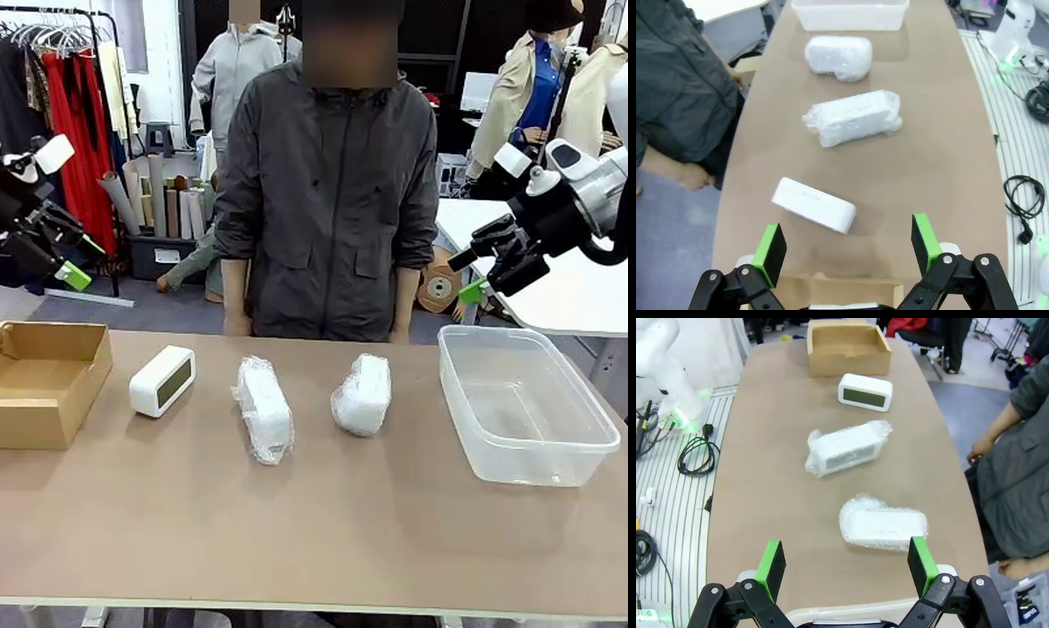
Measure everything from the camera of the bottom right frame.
The distance of the bare white clock at <865, 391> from the open brown cardboard box at <848, 347> is about 12.5 in.
The actual length of the bare white clock at <865, 391> is close to 5.4 in.
The z-distance from the camera to the open brown cardboard box at <848, 347> is 29.6 in.
